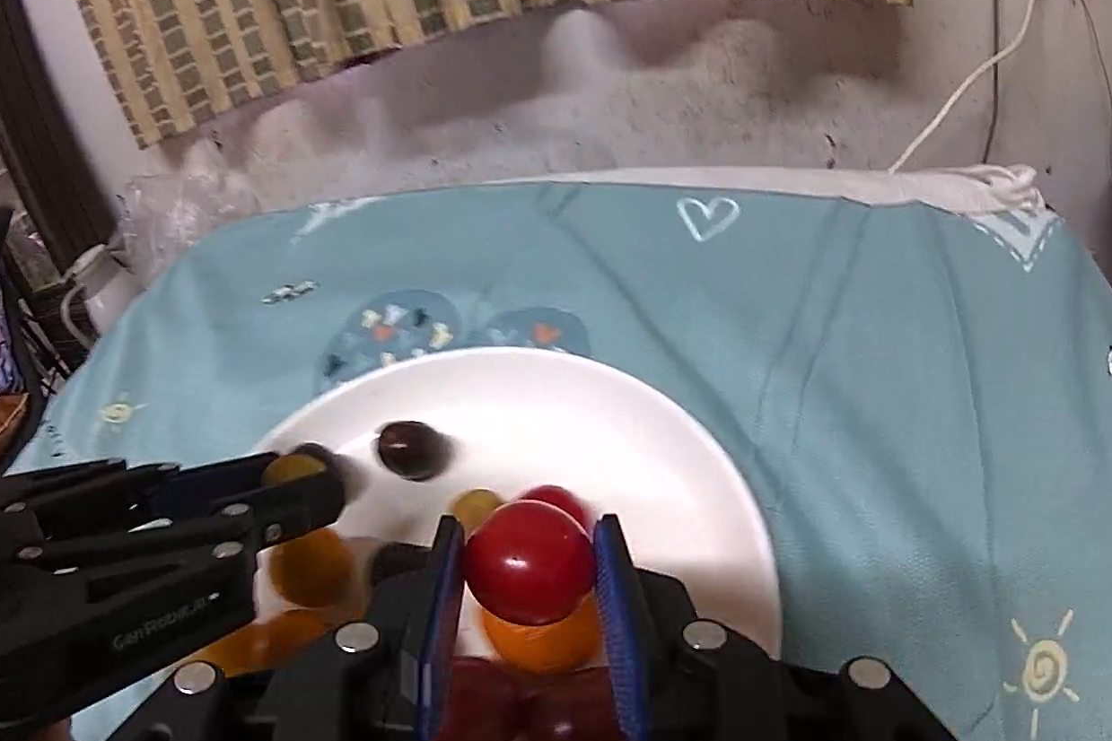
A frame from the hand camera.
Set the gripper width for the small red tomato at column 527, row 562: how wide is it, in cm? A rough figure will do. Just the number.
3
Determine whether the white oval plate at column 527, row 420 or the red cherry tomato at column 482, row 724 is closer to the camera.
red cherry tomato
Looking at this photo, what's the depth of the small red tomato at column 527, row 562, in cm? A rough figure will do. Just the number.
11
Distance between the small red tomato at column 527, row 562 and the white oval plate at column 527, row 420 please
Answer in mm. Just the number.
143
